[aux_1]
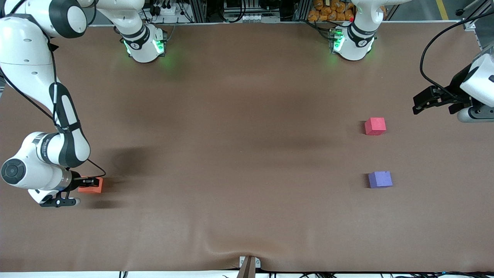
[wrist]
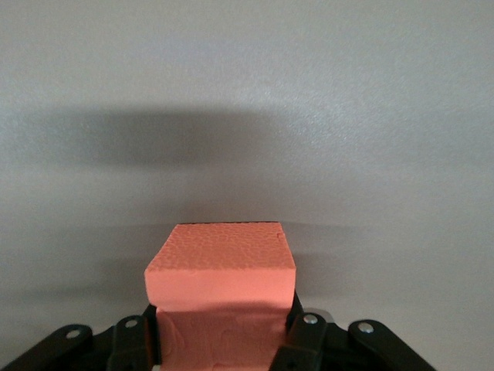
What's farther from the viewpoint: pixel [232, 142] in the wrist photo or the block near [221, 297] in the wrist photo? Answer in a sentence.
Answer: Comparing how far pixel [232, 142] in the wrist photo and the block near [221, 297] in the wrist photo are from the camera, the farther is pixel [232, 142] in the wrist photo.
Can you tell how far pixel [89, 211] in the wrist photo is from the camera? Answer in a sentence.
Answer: The distance between the lens and pixel [89, 211] in the wrist photo is 16.2 cm.
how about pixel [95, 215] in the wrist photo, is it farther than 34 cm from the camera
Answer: No
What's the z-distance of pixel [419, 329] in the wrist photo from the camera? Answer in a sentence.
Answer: Pixel [419, 329] in the wrist photo appears at a camera distance of 17.9 cm.
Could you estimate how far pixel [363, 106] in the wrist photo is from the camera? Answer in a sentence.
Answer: The distance from the camera to pixel [363, 106] in the wrist photo is 15.5 cm.
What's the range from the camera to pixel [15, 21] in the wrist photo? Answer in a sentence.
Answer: Pixel [15, 21] in the wrist photo lies at roughly 14.5 cm from the camera.
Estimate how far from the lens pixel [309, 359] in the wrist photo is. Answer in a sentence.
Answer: The picture puts pixel [309, 359] in the wrist photo at a depth of 9.1 cm.
